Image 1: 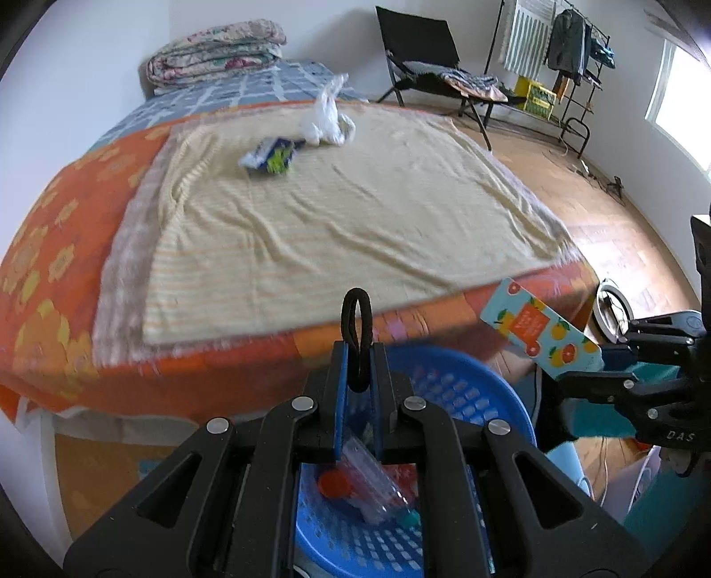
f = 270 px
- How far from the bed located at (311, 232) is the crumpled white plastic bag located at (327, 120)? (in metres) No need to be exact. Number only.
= 0.18
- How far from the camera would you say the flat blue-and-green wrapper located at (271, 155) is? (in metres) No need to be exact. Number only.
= 0.32
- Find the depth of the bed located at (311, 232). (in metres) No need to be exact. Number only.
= 0.27
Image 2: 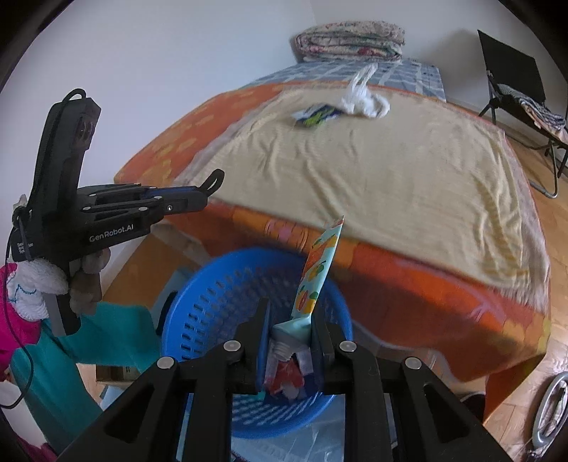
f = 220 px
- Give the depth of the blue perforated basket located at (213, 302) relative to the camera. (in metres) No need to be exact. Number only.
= 0.35
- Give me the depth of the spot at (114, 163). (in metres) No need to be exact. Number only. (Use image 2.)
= 0.62
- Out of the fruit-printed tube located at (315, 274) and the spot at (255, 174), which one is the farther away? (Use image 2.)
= spot at (255, 174)
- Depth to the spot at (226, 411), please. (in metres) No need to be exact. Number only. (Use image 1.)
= 0.25
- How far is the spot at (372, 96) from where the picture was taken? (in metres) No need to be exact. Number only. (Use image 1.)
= 1.68
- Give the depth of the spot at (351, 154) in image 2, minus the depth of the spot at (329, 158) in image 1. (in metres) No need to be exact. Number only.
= -0.07
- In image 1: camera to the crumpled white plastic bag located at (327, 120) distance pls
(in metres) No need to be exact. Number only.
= 0.33
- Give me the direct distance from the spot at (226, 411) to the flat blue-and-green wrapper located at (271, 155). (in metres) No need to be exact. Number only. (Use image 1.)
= 0.32
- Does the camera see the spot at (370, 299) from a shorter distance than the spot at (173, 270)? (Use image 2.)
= yes
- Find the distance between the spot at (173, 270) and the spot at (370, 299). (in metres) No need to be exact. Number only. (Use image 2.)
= 0.67
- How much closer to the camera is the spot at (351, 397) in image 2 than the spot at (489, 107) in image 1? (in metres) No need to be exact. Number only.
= 1.38
